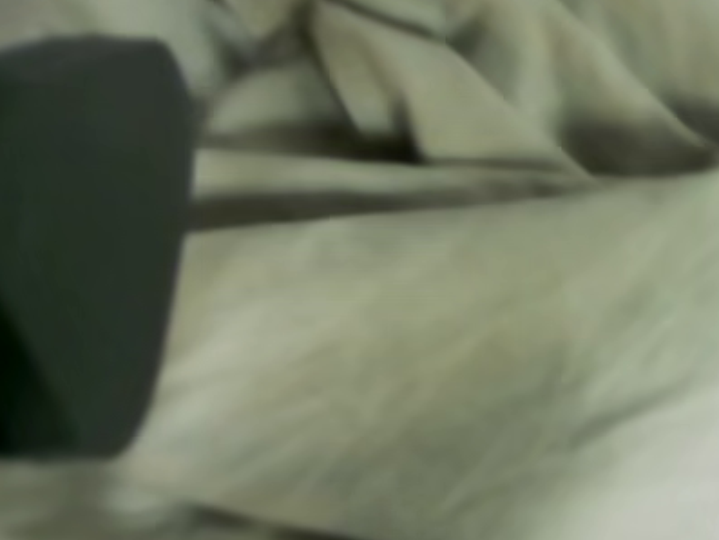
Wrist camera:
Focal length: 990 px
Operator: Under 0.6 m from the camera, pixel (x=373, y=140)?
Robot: Yes
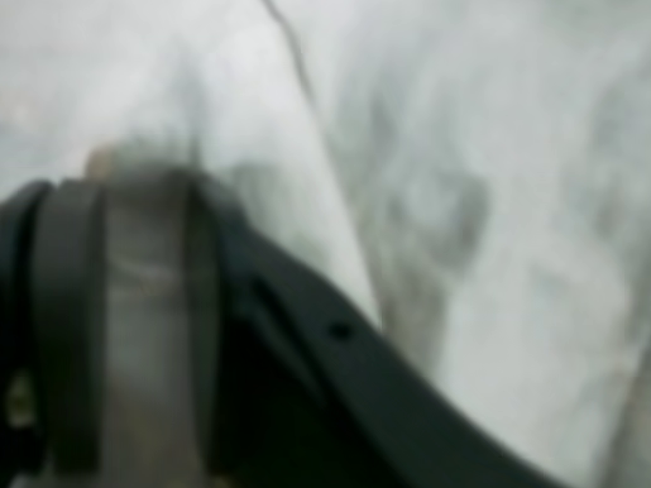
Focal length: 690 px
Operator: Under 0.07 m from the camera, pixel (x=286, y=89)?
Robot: No
